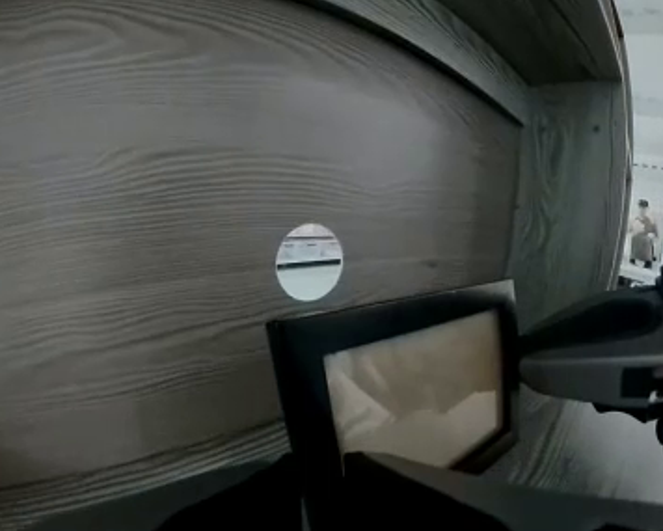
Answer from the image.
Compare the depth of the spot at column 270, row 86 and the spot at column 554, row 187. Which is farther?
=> the spot at column 554, row 187
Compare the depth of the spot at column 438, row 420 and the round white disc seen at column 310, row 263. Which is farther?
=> the round white disc seen at column 310, row 263
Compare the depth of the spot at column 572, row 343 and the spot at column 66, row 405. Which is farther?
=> the spot at column 572, row 343
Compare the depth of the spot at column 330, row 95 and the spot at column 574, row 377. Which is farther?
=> the spot at column 330, row 95
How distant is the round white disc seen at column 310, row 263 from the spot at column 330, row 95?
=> about 11.0 centimeters
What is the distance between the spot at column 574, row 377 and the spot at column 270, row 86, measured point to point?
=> about 23.1 centimeters
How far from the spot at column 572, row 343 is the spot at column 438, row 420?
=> about 9.9 centimeters
